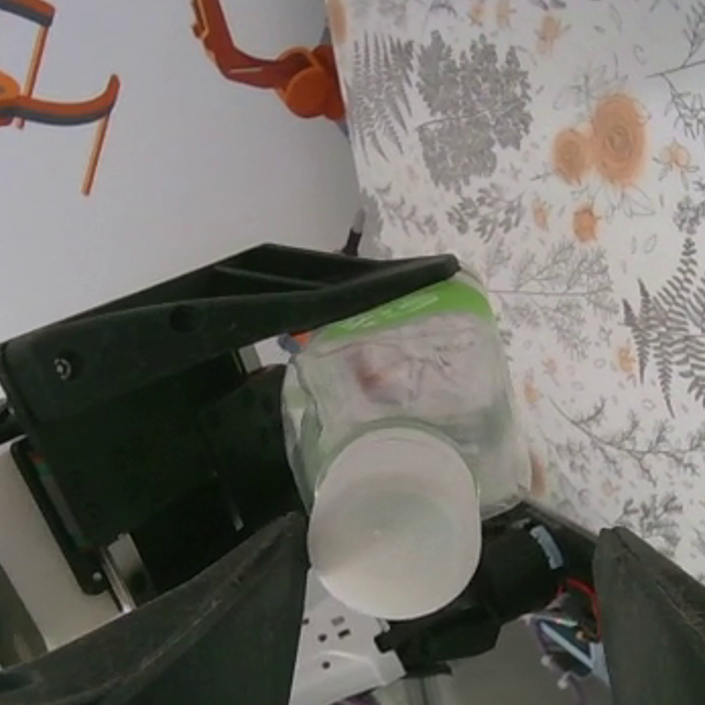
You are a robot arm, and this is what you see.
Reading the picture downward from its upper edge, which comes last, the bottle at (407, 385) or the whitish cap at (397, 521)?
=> The whitish cap
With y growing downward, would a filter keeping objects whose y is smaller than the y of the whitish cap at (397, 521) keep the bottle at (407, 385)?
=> Yes
